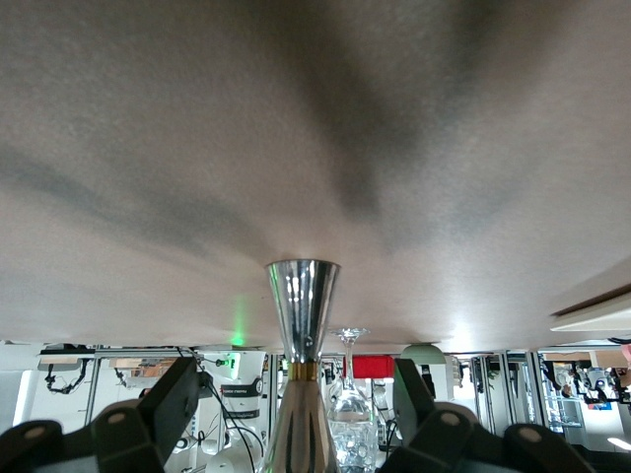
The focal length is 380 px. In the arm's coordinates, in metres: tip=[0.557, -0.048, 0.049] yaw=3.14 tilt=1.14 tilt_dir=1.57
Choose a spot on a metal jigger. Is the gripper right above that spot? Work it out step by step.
Metal jigger: at (301, 345)
Spot straight below the gripper: (293, 262)
Offset right in the picture ≈ 0.002 m
Offset up in the picture ≈ -0.020 m
Picture right, in the arm's axes = (cos(yaw), sin(yaw)) = (cos(3.14), sin(3.14)) = (-1.000, 0.002)
Picture up, in the arm's axes = (-sin(yaw), cos(yaw)) = (-0.002, -1.000)
Move = offset right × picture right + offset up × picture up = 0.002 × (-1.000, 0.002) + (-0.020) × (-0.002, -1.000) = (-0.002, 0.020) m
Goal = tip + move = (0.557, -0.048) + (-0.002, 0.020) = (0.555, -0.028) m
Distance to move = √((-0.002)² + 0.020²) = 0.02010 m
Lined up (within 0.02 m)? 0.02010 ≥ 0.02, so no
